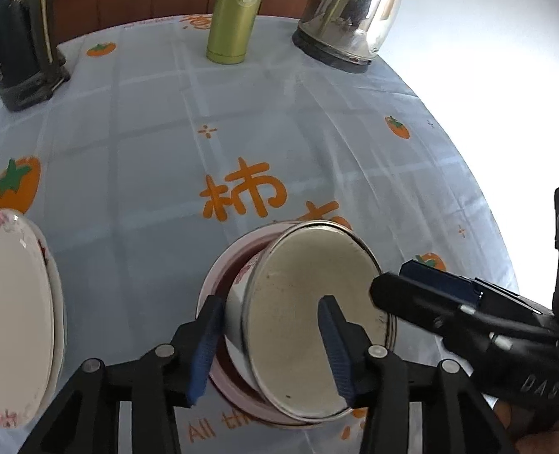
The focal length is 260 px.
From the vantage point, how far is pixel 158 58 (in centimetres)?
28.4

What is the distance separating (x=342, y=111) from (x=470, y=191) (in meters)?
0.269

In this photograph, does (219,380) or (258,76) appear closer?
(219,380)

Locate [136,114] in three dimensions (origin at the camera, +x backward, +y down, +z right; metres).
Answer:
(-0.234, -0.128, -0.159)

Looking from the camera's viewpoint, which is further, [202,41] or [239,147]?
[202,41]

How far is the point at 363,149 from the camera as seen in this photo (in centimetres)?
30.1

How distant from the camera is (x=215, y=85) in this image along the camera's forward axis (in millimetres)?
282

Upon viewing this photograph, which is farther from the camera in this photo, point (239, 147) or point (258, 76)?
point (258, 76)

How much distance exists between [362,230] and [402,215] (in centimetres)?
7.0

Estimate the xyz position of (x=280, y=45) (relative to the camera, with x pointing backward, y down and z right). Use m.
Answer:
(-0.373, -0.325, 0.006)

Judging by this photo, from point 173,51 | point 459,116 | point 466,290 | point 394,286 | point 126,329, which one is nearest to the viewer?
point 394,286

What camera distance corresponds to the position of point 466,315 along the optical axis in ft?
0.261

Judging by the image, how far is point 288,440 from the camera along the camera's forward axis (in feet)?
0.500

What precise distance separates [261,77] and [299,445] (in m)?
0.420

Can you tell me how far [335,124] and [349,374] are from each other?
0.300 metres

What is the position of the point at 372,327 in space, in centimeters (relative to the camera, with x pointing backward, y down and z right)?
(-14.7, 6.3, 6.0)

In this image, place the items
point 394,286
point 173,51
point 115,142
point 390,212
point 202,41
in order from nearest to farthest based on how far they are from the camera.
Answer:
point 394,286, point 115,142, point 390,212, point 173,51, point 202,41

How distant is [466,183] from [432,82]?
9.24 inches

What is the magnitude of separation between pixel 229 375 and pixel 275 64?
0.396 m

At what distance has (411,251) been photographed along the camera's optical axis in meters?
0.259

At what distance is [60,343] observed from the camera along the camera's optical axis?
10.7cm

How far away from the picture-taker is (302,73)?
1.128 feet

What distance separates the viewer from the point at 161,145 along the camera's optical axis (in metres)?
0.227
